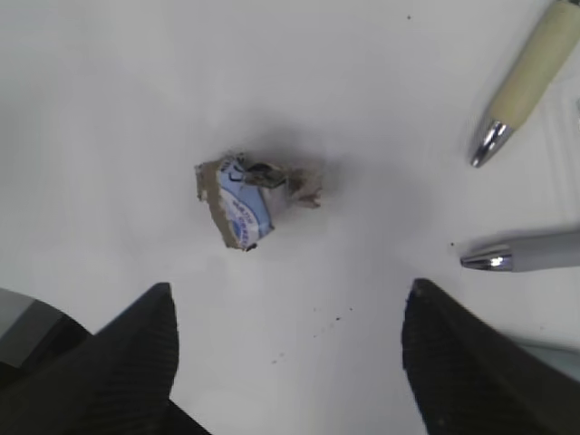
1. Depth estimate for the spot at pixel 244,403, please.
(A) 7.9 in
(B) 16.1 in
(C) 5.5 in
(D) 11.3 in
(A)
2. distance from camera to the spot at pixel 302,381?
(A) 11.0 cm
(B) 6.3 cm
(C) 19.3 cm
(C)
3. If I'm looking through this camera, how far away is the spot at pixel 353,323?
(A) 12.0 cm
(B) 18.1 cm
(B)
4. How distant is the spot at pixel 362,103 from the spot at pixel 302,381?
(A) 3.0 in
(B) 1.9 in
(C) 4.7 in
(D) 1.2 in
(C)
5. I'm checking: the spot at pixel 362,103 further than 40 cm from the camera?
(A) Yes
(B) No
(B)
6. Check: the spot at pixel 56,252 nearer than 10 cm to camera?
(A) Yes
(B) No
(B)
